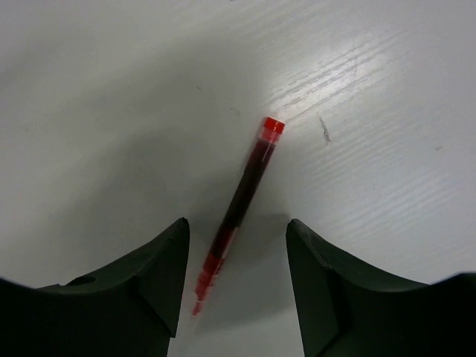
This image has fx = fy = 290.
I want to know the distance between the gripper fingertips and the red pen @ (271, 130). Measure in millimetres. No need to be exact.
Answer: Approximately 50 millimeters.
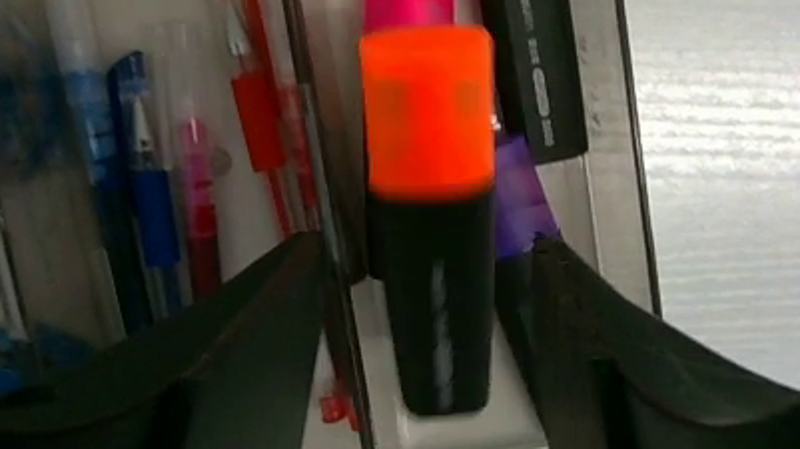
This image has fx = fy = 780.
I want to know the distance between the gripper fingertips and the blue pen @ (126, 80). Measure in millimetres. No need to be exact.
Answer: Approximately 132 millimeters.
